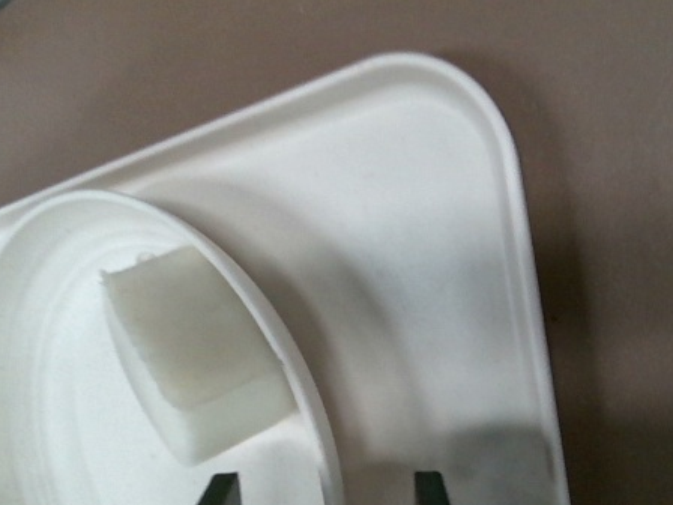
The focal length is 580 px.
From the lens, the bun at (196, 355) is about 173 millimeters away.
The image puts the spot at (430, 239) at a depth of 164 millimeters.
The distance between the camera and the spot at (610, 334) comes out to 139 millimeters.
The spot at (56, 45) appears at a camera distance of 266 millimeters.
